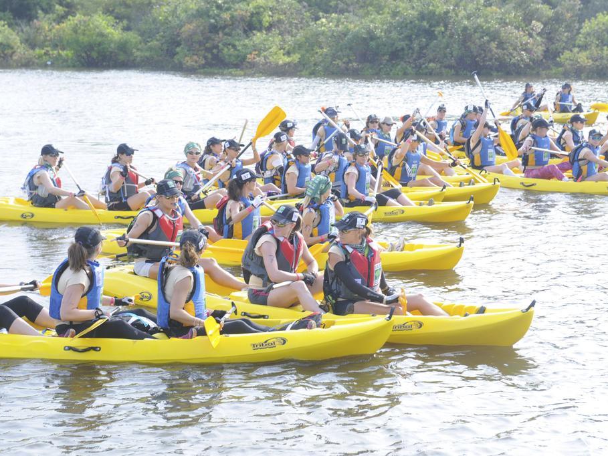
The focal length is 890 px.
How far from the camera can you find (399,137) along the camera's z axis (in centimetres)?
1608

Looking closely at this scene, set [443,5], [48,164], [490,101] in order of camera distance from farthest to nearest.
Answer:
[443,5] > [490,101] > [48,164]

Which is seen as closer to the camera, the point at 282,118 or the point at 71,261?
the point at 71,261

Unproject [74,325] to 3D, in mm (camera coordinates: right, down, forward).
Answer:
(-1938, 828, 7507)

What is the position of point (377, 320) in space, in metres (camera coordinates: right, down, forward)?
(0.62, 0.78, 7.50)

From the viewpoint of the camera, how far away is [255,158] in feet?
50.1

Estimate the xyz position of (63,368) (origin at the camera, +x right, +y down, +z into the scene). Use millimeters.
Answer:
(-2079, 1216, 7673)

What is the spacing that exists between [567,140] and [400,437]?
12.0 metres

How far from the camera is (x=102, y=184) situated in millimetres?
13304

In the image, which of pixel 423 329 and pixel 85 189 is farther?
pixel 85 189

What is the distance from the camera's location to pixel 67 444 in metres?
6.43

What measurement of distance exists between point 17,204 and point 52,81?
2822cm

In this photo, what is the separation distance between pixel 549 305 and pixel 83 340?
501cm

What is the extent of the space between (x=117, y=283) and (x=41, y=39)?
45754 millimetres

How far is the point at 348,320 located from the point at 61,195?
22.8 ft

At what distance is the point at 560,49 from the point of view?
40536 millimetres

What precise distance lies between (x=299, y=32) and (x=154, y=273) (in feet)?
128

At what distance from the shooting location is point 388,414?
272 inches

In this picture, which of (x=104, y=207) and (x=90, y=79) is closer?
(x=104, y=207)

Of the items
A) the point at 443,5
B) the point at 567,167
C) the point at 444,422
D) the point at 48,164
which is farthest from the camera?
the point at 443,5

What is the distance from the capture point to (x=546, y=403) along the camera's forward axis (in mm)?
7127

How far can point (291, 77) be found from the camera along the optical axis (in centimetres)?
4209

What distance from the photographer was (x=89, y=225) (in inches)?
526
